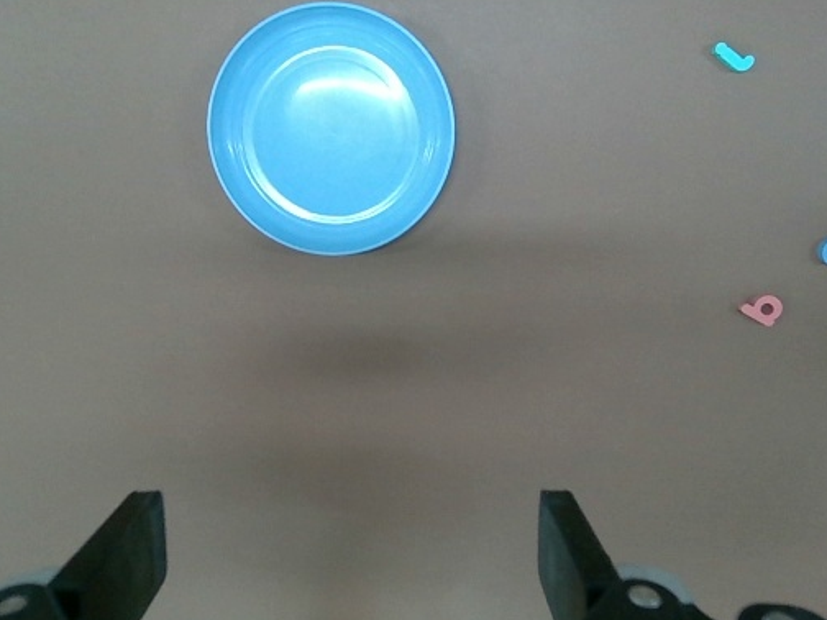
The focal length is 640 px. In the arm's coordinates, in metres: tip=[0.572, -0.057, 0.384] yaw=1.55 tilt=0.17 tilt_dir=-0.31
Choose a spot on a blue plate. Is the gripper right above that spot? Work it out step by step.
Blue plate: pixel (332, 113)
Where the gripper would land: (403, 227)
Gap right in the image ~ -0.059 m
Gap up in the image ~ 0.091 m
Image right, in the arm's axes = (cos(yaw), sin(yaw)) = (cos(1.55), sin(1.55)) = (0.021, 1.000)
Image up, in the arm's axes = (-sin(yaw), cos(yaw)) = (-1.000, 0.021)
Move = gap right * image right + gap up * image up = -0.059 * (0.021, 1.000) + 0.091 * (-1.000, 0.021) = (-0.092, -0.057) m
Target = tip + move = (0.572, -0.057) + (-0.092, -0.057) = (0.480, -0.114) m
Length of the move = sqrt((-0.092)**2 + (-0.057)**2) = 0.108 m
Lined up (within 0.02 m)? 0.108 >= 0.02, so no
